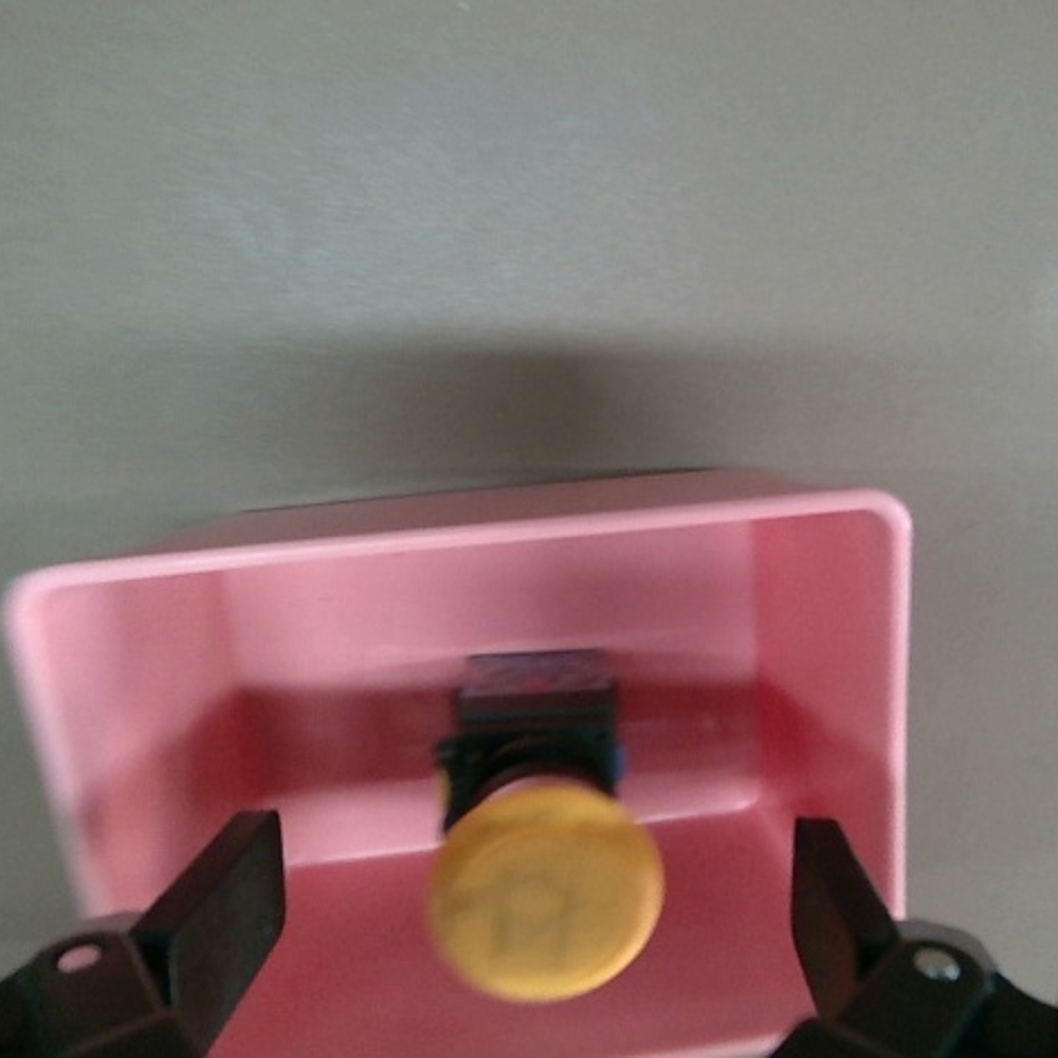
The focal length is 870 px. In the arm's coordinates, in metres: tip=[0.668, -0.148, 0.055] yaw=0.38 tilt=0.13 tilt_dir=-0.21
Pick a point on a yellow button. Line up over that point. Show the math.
Yellow button: pixel (546, 890)
Where the gripper would land: (545, 838)
Error right in the image ≈ -0.001 m
Error up in the image ≈ 0.007 m (measured in the arm's xy plane; from this camera angle, the point appears below the landing spot)
Image right, in the arm's axes = (cos(yaw), sin(yaw)) = (cos(0.38), sin(0.38)) = (0.929, 0.371)
Image up, in the arm's axes = (-sin(yaw), cos(yaw)) = (-0.371, 0.929)
Move = error right × image right + error up × image up = -0.001 × (0.929, 0.371) + 0.007 × (-0.371, 0.929) = (-0.004, 0.006) m
New position = tip + move = (0.668, -0.148) + (-0.004, 0.006) = (0.664, -0.142) m
Length of the move = √((-0.004)² + 0.006²) = 0.007 m
Lined up before the move (within 0.02 m)? 0.007 < 0.02, so yes
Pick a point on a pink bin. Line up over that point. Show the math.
Pink bin: pixel (466, 522)
Where the gripper would land: (545, 838)
Error right in the image ≈ -0.013 m
Error up in the image ≈ 0.060 m
Image right, in the arm's axes = (cos(yaw), sin(yaw)) = (cos(0.38), sin(0.38)) = (0.929, 0.371)
Image up, in the arm's axes = (-sin(yaw), cos(yaw)) = (-0.371, 0.929)
Move = error right × image right + error up × image up = -0.013 × (0.929, 0.371) + 0.060 × (-0.371, 0.929) = (-0.034, 0.051) m
New position = tip + move = (0.668, -0.148) + (-0.034, 0.051) = (0.634, -0.097) m
Length of the move = √((-0.034)² + 0.051²) = 0.061 m
Lined up before the move (within 0.02 m)? 0.061 ≥ 0.02, so no
